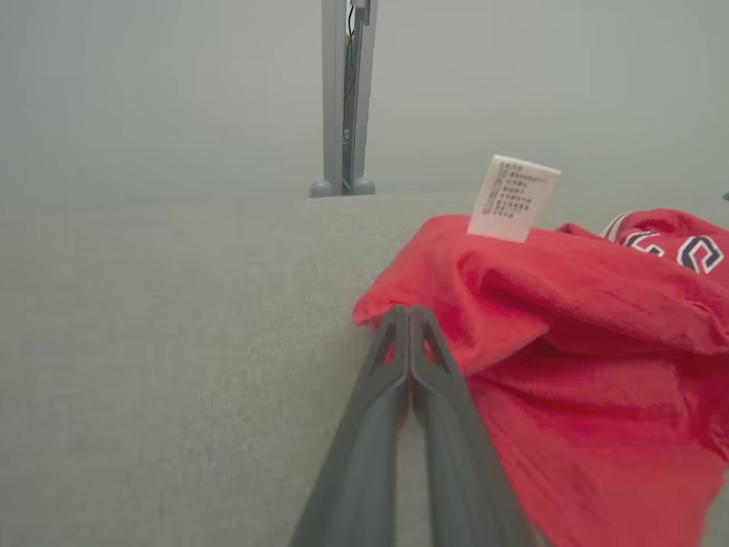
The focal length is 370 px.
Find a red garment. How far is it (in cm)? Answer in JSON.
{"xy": [625, 352], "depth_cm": 18.5}
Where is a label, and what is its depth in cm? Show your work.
Location: (521, 181)
Edge pixels: (502, 239), (526, 161)
Span in pixels = sqrt((526 - 502)**2 + (239 - 161)**2) = 82 px
Actual span ~ 3.2 cm
Depth = focal length * actual span / span in pixels = 370 * 3.2 / 82 = 14.4 cm
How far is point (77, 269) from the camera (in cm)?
24.8
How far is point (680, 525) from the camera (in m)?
0.162
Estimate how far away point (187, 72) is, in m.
0.480
